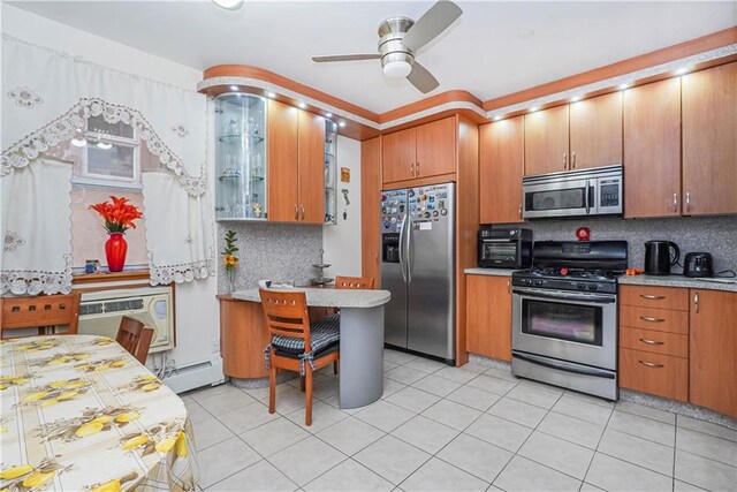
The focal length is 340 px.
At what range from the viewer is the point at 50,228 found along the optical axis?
222 centimetres

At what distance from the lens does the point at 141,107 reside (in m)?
2.58

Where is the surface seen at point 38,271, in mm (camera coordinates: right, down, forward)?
(-2084, 160, 2162)

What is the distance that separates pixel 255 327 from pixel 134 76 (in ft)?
7.05

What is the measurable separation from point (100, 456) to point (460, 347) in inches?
127

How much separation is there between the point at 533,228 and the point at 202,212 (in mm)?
3296

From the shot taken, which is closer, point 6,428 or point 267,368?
point 6,428

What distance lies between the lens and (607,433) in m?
2.27

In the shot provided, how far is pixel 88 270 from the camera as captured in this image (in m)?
2.43

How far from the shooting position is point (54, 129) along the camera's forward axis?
2197mm

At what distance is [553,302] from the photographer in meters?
3.00

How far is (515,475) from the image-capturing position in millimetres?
1868

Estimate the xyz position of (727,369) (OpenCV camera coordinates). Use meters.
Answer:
(2.41, 0.83, 2.30)

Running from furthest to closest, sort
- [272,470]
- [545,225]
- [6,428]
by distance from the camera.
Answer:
[545,225], [272,470], [6,428]

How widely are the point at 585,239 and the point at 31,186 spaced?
4.42 meters

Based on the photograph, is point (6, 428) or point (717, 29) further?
point (717, 29)

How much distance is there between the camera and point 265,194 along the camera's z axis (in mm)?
3049

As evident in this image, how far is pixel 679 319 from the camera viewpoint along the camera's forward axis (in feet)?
8.13

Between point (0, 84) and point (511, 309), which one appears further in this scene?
point (511, 309)

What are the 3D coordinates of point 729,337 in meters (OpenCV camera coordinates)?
(2.41, 0.61, 2.29)

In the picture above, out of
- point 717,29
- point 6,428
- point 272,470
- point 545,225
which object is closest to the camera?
point 6,428

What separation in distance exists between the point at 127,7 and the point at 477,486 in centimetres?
344

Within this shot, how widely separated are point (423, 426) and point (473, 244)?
6.67 feet
